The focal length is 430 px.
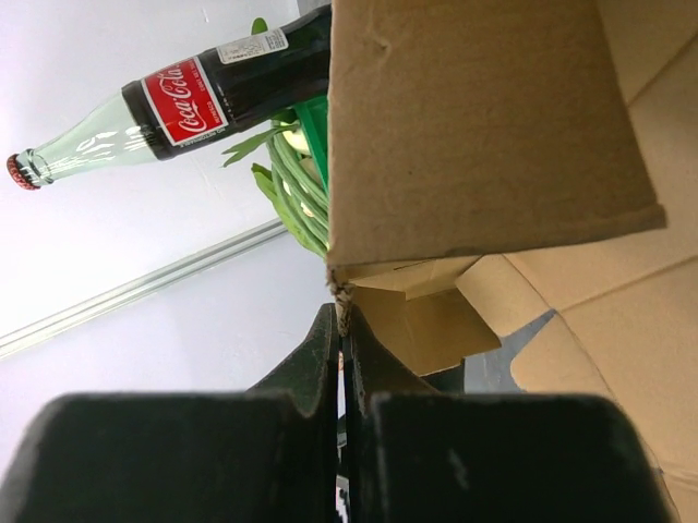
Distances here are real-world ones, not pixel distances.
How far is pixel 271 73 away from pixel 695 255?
0.932 ft

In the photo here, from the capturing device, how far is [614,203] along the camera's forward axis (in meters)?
0.080

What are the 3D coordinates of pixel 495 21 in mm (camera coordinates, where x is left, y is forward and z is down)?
(-32, 91, -52)

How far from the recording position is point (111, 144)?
0.313 metres

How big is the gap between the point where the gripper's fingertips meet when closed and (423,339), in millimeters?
97

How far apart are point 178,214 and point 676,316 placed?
0.758 meters

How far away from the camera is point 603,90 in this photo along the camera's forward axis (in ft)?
0.283

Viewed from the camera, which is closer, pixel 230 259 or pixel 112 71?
pixel 112 71

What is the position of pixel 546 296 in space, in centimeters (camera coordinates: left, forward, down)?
(-9.9, 21.0, 1.7)

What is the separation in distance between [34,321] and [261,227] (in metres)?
0.505

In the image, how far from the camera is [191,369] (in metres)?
0.815

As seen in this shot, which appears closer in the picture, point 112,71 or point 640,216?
point 640,216

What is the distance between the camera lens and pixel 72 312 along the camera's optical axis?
0.855m

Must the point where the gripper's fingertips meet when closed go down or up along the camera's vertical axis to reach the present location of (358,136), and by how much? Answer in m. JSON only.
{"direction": "up", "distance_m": 0.045}

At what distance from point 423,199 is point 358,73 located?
1.25 inches

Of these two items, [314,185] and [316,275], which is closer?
[314,185]

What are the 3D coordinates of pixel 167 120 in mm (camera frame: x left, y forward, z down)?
(130, 306, -102)

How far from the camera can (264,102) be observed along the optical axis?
1.076 feet

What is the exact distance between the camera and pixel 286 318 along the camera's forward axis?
0.844 meters

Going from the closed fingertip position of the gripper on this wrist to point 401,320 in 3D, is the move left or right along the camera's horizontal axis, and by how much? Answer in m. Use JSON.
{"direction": "right", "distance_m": 0.031}

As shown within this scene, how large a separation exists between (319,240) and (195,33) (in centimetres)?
28.7

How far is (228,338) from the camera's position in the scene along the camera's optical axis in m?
0.835

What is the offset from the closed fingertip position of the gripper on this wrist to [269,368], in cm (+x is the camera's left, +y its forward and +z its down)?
(14.4, 65.9, 18.4)

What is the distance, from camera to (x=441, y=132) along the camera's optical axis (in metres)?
0.087

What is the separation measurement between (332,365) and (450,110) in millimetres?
60

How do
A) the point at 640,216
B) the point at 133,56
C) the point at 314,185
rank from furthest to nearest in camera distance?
1. the point at 133,56
2. the point at 314,185
3. the point at 640,216

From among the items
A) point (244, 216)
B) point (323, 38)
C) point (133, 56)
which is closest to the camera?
point (323, 38)
